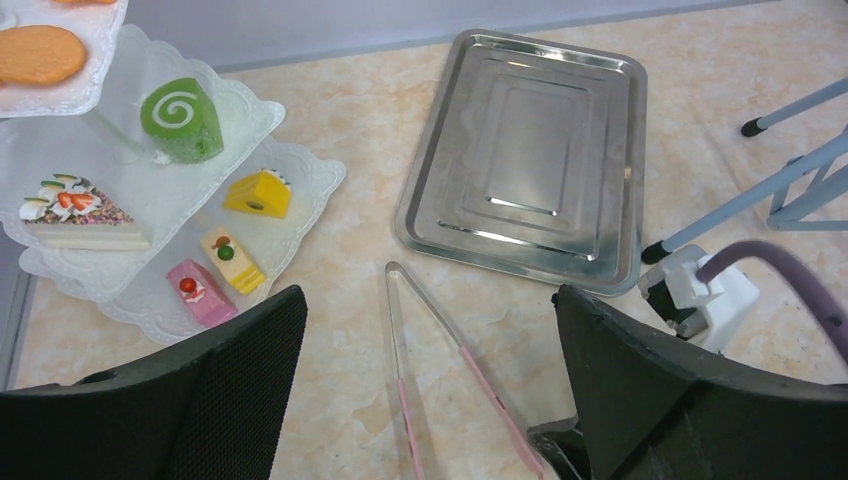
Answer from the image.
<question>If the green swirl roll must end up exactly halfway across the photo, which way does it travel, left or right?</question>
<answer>right</answer>
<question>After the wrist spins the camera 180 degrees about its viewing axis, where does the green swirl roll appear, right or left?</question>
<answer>right</answer>
